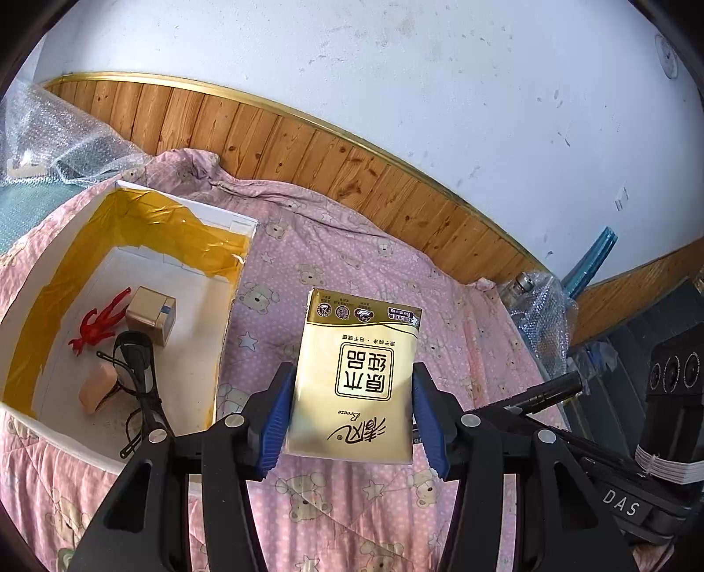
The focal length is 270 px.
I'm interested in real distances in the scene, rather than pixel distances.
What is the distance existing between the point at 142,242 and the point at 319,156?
1.360 feet

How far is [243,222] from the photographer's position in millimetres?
317

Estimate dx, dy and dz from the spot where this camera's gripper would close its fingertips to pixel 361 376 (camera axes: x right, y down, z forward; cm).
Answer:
(0.4, -0.3, -2.4)

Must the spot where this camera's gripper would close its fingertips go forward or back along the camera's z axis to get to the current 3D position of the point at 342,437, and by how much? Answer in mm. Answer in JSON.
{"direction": "back", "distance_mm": 34}

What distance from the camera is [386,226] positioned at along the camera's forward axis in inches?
27.56

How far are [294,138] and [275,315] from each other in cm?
39.5

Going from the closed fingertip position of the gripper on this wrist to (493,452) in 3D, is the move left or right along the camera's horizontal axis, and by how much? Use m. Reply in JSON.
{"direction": "right", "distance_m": 0.041}

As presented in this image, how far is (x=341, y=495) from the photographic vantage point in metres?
0.251

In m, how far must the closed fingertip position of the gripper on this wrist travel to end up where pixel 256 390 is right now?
0.218

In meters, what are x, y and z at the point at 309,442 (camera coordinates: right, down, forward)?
(-0.017, 0.057, 0.095)

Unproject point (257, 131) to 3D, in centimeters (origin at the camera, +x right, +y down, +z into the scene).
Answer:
(-20.7, -36.6, 48.6)

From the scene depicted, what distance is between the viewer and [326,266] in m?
0.544

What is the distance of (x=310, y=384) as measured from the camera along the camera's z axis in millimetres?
105

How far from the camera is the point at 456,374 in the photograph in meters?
0.513

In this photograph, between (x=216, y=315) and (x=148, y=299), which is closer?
(x=148, y=299)

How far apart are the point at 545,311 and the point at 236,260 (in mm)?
1052

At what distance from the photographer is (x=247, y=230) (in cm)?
32.5

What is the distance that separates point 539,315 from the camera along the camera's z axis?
866 mm

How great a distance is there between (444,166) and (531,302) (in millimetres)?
651

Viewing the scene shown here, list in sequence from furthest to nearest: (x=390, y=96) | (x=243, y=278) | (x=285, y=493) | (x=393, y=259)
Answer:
(x=393, y=259) > (x=390, y=96) > (x=243, y=278) > (x=285, y=493)

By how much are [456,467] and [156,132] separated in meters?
0.756

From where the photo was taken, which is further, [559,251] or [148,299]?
[559,251]

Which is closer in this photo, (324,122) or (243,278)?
(243,278)

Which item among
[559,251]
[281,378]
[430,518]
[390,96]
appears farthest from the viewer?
[559,251]

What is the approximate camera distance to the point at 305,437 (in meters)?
0.096

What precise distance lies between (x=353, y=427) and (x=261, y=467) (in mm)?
44

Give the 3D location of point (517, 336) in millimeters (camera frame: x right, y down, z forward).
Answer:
(523, 121, 735)
